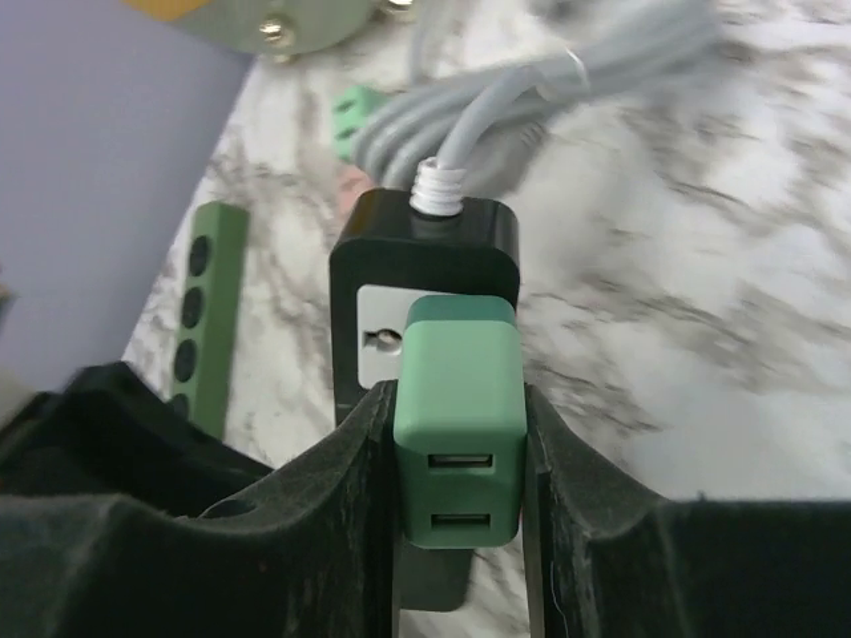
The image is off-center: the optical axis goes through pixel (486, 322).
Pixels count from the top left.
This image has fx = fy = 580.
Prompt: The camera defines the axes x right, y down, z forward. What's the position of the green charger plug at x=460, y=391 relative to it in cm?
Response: [-0.5, 1.4, 11.6]

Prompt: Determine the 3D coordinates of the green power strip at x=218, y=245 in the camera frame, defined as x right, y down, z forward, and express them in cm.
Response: [-22.3, -6.5, 48.0]

